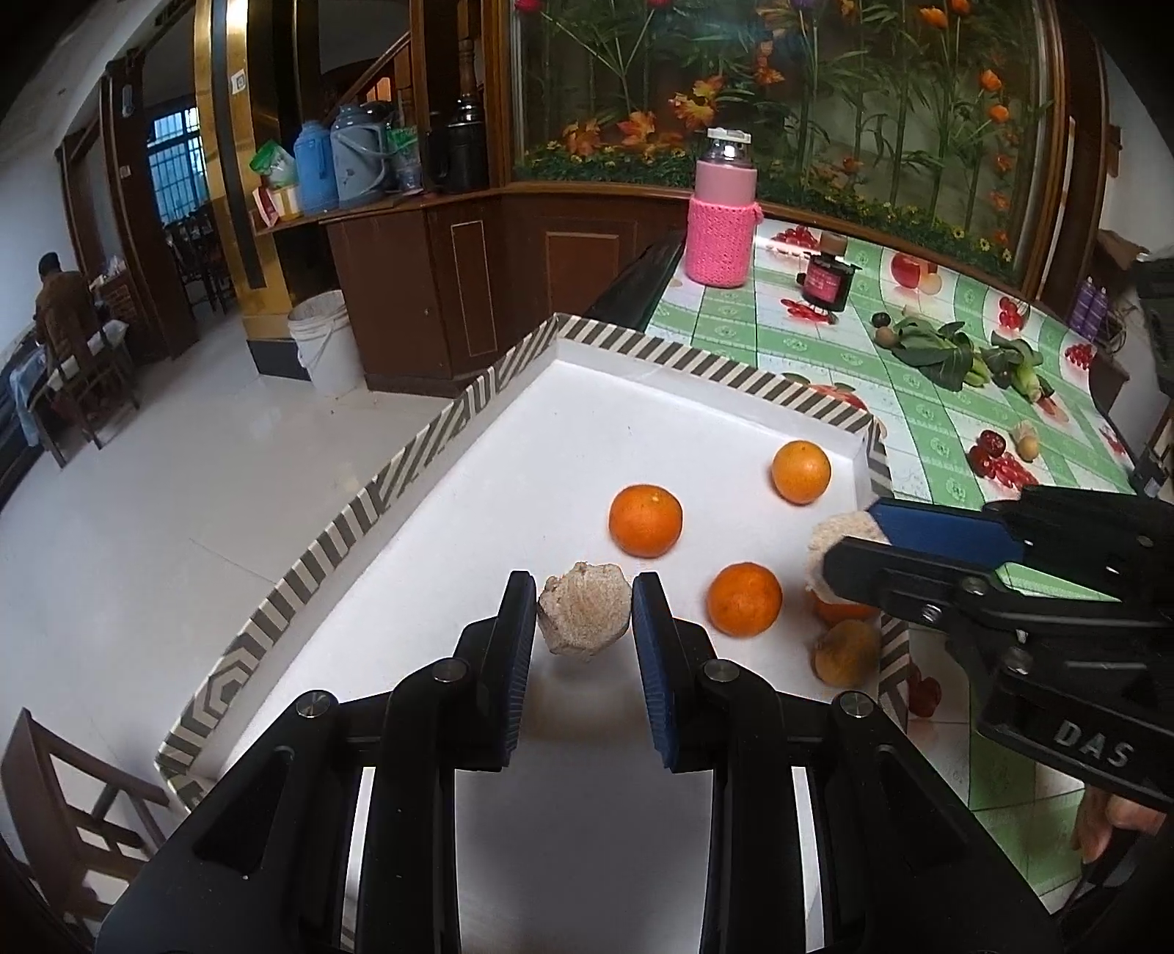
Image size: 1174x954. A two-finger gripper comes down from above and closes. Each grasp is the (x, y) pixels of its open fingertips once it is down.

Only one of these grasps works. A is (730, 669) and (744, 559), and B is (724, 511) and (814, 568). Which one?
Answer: A

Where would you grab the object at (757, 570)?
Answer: [[689, 575], [787, 645]]

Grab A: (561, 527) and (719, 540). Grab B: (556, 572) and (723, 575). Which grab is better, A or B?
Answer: A

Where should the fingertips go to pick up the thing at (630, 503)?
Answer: [[595, 509], [692, 553]]

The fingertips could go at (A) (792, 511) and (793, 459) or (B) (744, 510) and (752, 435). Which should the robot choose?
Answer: A

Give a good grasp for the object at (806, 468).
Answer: [[743, 462], [843, 505]]

